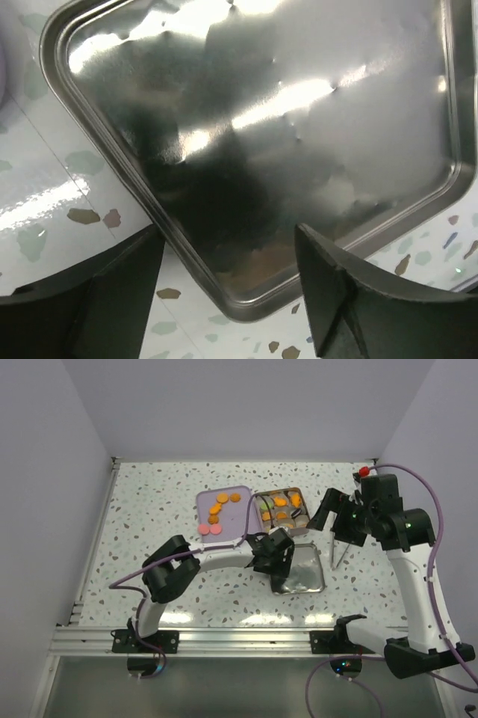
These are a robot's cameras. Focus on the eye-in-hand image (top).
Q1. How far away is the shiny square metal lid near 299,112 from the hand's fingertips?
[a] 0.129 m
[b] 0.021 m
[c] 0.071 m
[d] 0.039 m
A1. [c]

